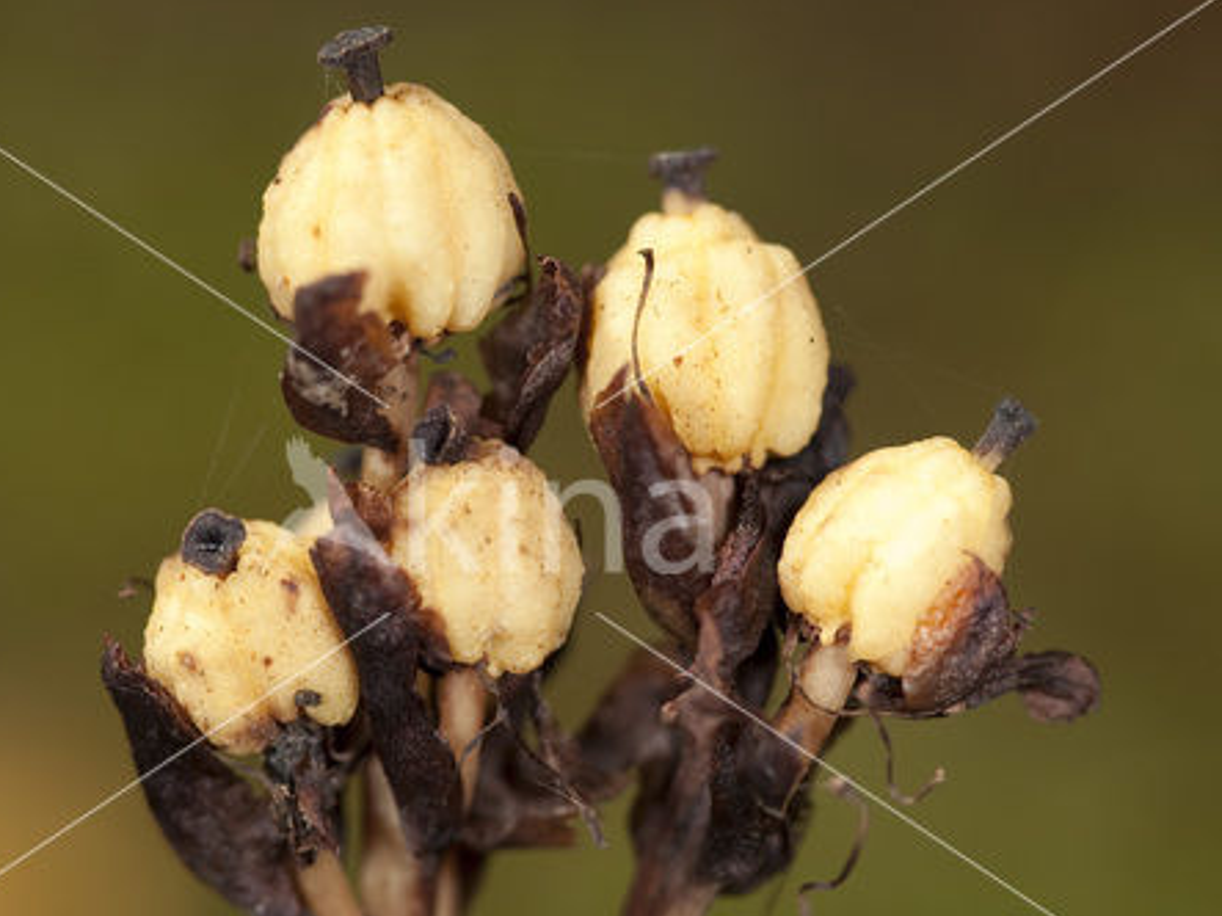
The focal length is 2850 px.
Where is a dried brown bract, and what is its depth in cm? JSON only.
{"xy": [346, 365], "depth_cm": 8.1}
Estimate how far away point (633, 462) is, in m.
0.084
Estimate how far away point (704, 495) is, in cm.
8.5
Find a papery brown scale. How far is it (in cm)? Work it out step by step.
Location: (390, 674)
Endpoints: (335, 484), (442, 851)
Span in pixels = sqrt((442 - 335)^2 + (851 - 484)^2) = 382 px
True span: about 1.1 cm
Distance = focal length * true span / span in pixels = 2850 * 1.1 / 382 = 8.2 cm
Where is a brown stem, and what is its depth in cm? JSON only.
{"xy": [467, 751], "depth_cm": 8.6}
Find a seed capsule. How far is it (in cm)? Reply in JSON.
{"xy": [710, 326], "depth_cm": 8.2}
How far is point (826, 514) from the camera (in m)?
0.082
